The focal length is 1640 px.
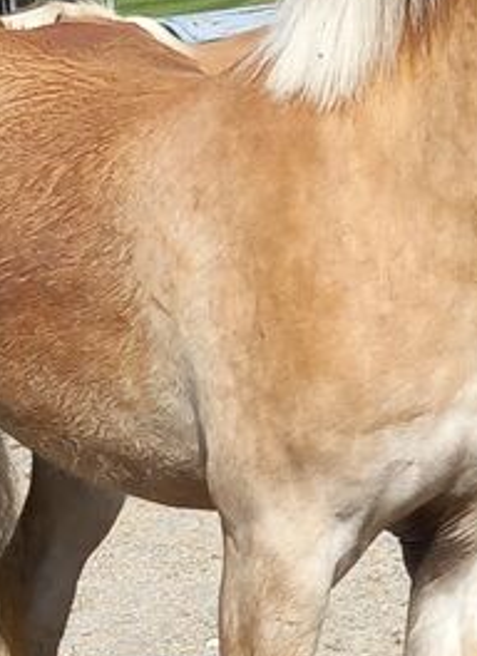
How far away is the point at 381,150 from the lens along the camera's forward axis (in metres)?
2.62

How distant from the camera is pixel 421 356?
2533 millimetres

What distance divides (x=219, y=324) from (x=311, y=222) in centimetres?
23

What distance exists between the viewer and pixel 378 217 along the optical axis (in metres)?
2.58

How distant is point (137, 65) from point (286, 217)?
105cm

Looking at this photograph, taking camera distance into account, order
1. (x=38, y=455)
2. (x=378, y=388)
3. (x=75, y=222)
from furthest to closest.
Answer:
1. (x=38, y=455)
2. (x=75, y=222)
3. (x=378, y=388)

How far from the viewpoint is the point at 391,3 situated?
2.67 metres

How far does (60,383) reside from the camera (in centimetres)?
310

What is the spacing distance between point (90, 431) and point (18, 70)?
3.22 ft

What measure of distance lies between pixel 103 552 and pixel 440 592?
369 cm

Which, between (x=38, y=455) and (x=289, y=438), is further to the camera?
(x=38, y=455)

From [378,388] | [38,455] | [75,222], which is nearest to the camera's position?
[378,388]

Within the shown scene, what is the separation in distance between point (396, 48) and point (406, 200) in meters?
0.26

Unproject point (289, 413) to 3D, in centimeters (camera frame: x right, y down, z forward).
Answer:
(8, 14, 258)

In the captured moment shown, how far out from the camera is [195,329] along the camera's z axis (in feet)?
9.00

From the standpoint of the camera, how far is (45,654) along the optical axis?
156 inches

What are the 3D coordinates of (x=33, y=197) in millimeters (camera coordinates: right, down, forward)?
(-396, -252, 3217)

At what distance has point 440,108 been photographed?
8.54ft

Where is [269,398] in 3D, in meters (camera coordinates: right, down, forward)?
(0.05, 0.11, 2.61)

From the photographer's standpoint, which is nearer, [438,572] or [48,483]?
[438,572]

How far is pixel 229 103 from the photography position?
9.44ft

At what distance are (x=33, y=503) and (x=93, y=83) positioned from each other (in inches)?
42.6
